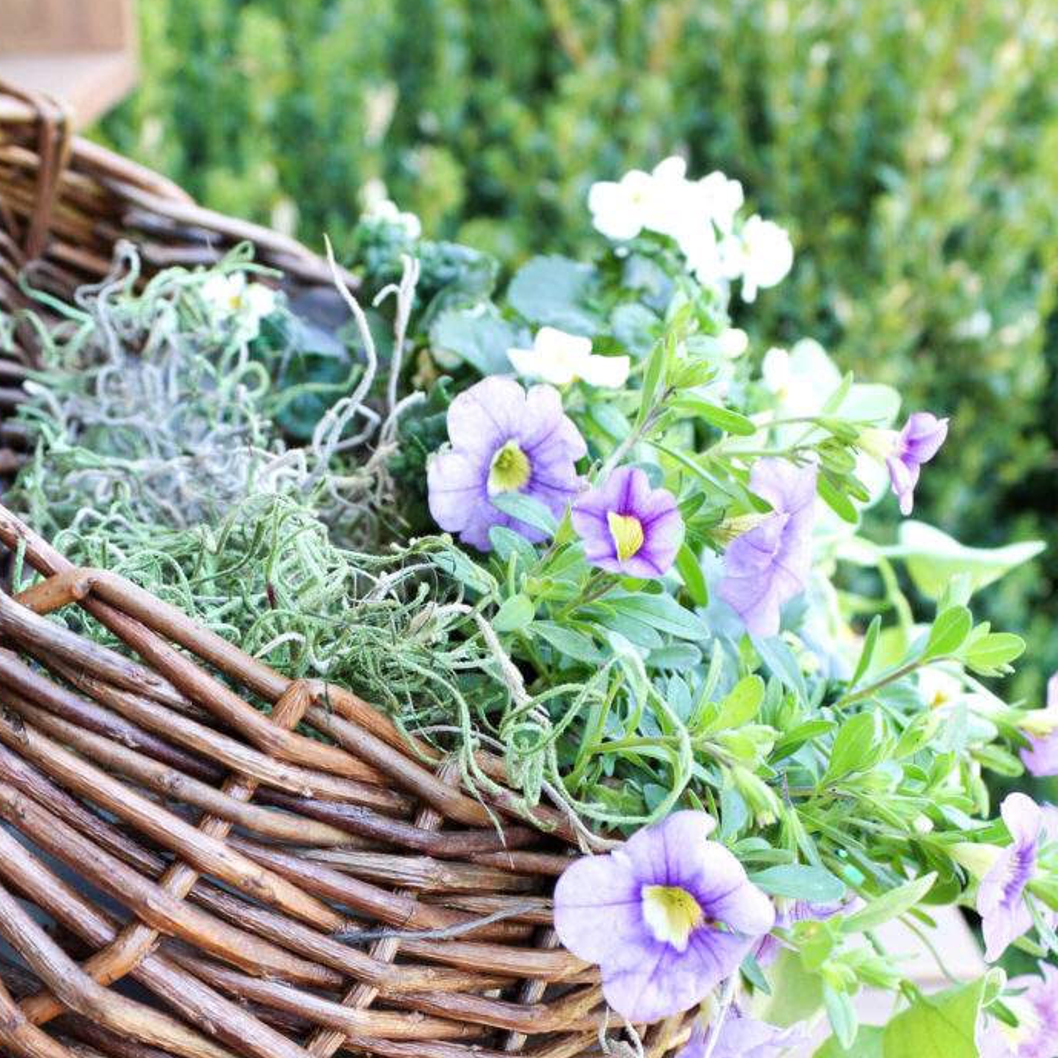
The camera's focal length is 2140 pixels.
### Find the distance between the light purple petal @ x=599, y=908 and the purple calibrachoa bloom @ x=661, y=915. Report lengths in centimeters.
approx 0.9 cm

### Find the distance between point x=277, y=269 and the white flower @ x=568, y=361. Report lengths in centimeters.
approx 12.1 cm

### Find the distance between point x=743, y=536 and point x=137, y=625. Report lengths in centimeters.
approx 9.5 cm

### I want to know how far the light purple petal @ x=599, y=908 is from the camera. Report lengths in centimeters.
Maybe 30.6 cm.

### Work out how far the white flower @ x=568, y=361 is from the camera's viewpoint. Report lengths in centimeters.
Looks like 36.7 cm.

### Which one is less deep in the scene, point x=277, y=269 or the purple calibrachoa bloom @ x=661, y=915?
Looks like the purple calibrachoa bloom @ x=661, y=915.

